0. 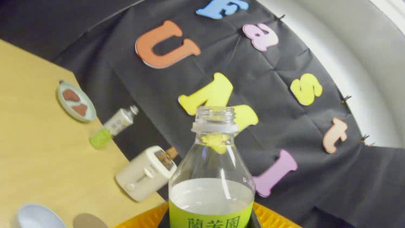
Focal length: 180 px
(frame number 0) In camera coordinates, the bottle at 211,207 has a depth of 0.09 metres.
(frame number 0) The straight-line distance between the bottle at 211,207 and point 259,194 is 0.88 metres.
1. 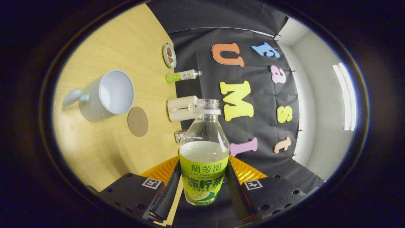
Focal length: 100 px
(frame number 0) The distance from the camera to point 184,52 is 0.88 metres.
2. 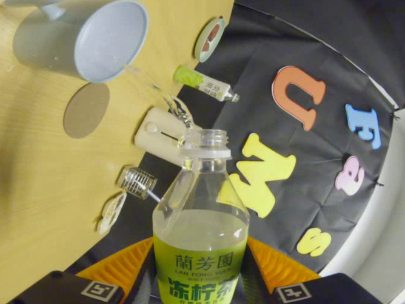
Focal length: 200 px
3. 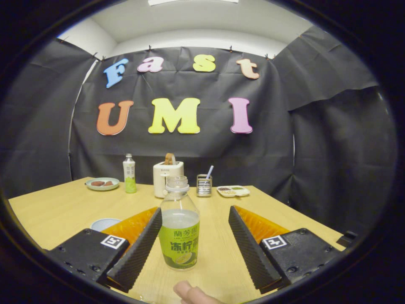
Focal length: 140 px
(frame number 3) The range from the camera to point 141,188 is 0.67 metres.
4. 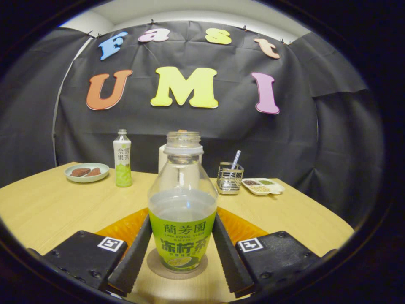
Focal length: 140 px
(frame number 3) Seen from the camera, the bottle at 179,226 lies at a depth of 0.13 metres.
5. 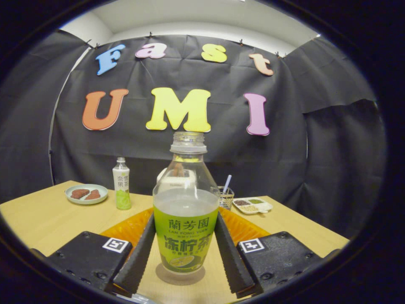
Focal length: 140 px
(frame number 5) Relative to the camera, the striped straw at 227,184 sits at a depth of 0.54 metres.
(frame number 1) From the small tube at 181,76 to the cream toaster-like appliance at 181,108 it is 0.22 metres.
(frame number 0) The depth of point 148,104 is 0.81 metres.
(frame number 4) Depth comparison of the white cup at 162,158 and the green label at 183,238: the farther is the white cup.
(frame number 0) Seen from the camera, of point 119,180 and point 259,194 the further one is point 259,194.
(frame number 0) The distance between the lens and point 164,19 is 0.88 metres.
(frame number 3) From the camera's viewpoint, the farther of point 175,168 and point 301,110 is point 301,110.
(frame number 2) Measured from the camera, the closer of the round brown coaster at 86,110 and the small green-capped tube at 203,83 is the round brown coaster.
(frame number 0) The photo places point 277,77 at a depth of 0.94 metres.
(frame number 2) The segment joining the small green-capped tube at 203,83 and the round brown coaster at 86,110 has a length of 0.36 metres.
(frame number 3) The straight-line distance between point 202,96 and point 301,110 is 0.75 metres.
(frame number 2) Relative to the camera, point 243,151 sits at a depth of 0.83 metres.
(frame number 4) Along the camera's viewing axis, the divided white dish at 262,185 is 0.49 metres out.
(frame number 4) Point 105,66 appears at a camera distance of 0.54 metres.
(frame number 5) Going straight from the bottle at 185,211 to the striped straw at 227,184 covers 0.47 metres.
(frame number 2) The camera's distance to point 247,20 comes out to 0.77 metres.
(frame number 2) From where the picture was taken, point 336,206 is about 0.93 metres away.
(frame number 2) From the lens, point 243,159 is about 0.84 metres away.
